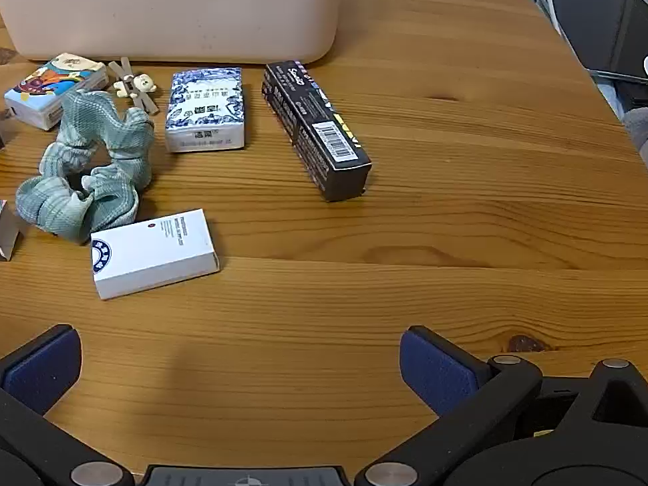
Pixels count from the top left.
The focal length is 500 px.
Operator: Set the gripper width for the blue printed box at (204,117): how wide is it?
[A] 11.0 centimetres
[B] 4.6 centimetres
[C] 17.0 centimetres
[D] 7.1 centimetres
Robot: B
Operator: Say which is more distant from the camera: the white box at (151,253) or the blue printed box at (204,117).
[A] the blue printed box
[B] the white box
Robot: A
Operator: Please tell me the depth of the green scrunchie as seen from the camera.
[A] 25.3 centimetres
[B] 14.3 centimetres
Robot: A
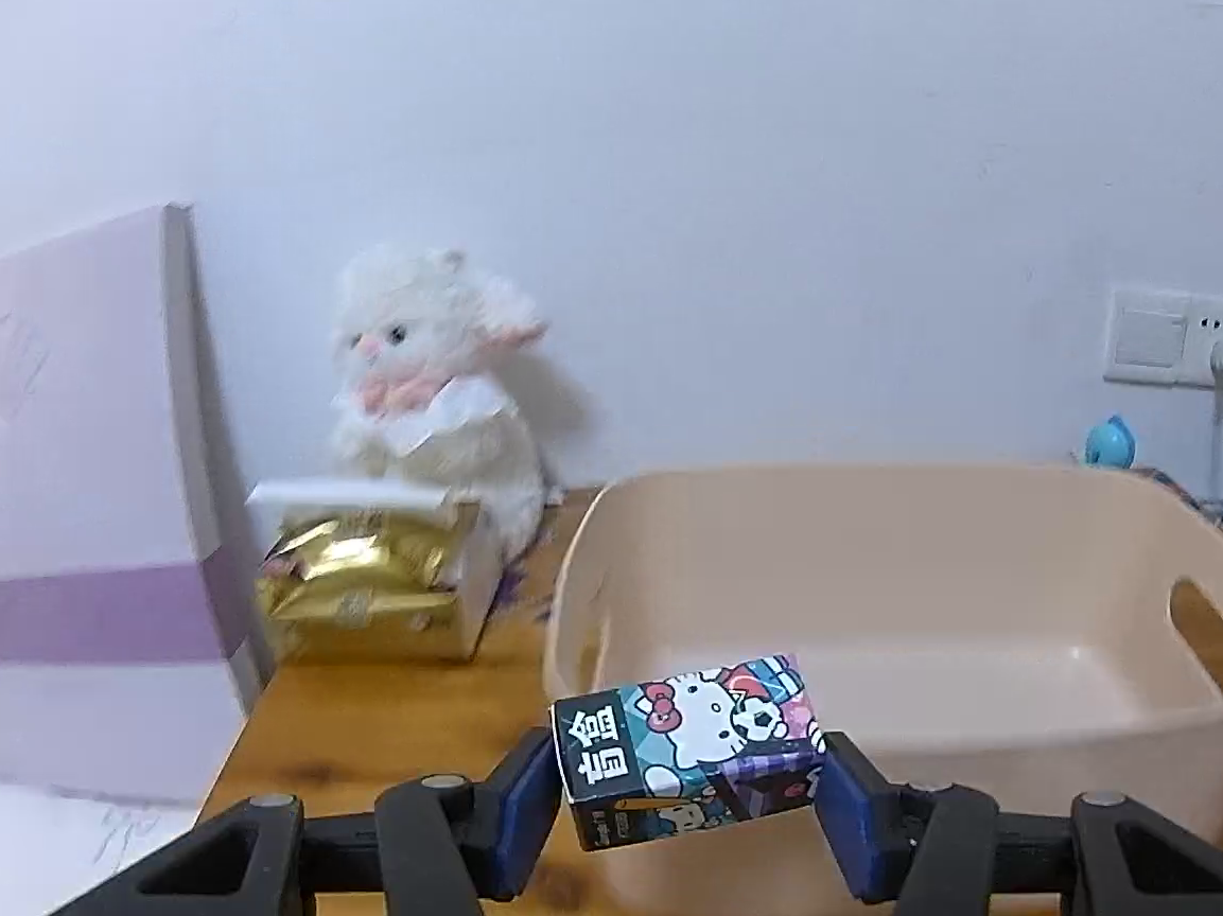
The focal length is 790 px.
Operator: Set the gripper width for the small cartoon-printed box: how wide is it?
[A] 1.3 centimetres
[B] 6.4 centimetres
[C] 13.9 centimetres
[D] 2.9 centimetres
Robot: D
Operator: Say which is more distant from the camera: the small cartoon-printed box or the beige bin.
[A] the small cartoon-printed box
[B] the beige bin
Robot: B
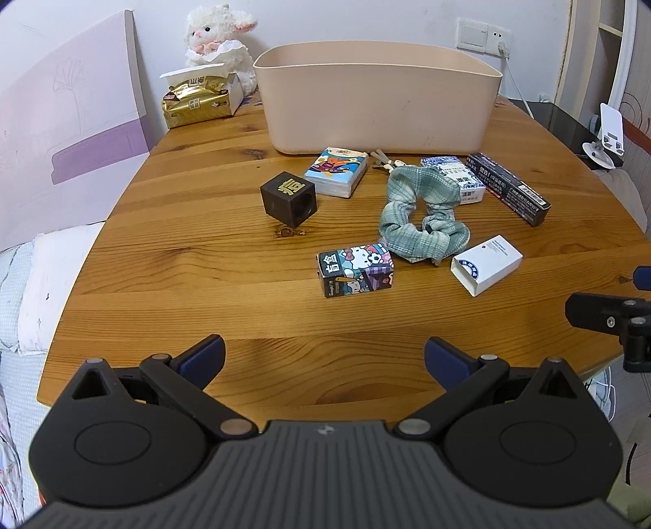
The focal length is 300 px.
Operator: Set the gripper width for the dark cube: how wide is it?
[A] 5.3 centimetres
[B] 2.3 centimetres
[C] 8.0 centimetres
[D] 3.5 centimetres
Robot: A
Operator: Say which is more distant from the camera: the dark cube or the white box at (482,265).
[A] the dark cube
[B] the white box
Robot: A
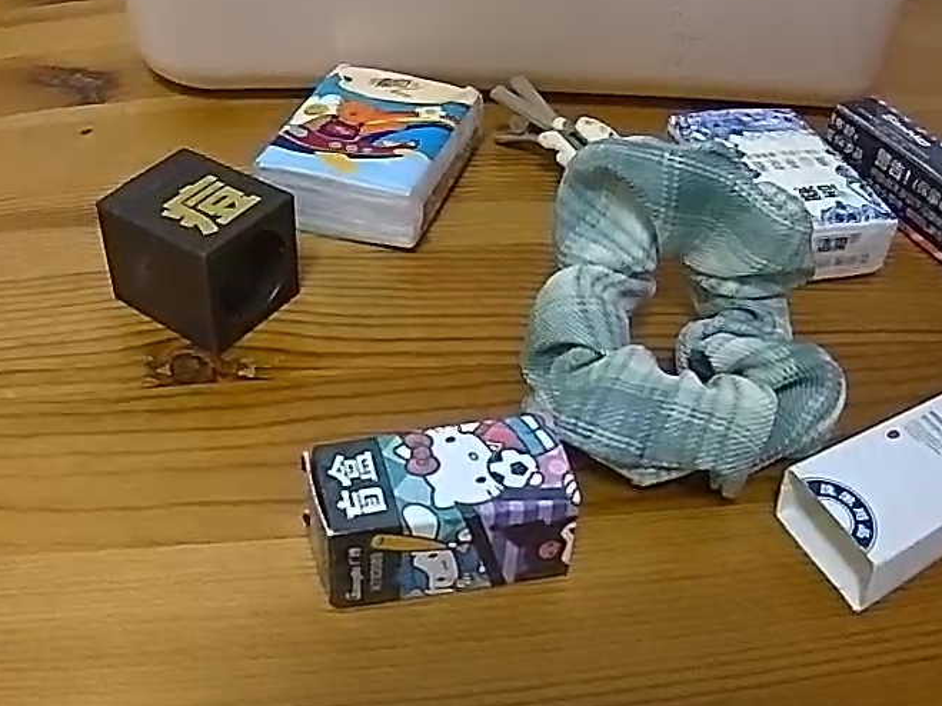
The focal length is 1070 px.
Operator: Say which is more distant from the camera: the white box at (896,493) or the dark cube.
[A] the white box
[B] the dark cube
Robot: B
